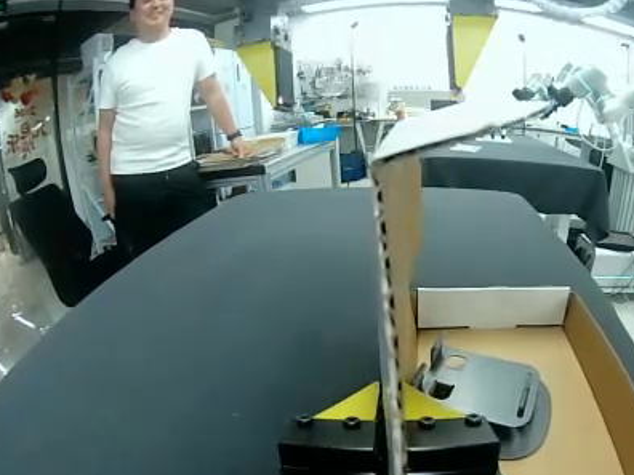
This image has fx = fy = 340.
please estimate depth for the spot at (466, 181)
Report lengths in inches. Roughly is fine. The spot at (466, 181) appears at a camera distance of 43 in.
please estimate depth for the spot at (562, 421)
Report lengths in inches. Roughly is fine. The spot at (562, 421) appears at a camera distance of 6 in.
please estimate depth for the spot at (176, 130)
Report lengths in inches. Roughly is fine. The spot at (176, 130) appears at a camera distance of 49 in.
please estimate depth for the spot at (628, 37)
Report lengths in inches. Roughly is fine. The spot at (628, 37) appears at a camera distance of 96 in.
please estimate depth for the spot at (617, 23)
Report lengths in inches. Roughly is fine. The spot at (617, 23) appears at a camera distance of 94 in.
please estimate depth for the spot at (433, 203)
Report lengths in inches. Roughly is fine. The spot at (433, 203) appears at a camera distance of 24 in.
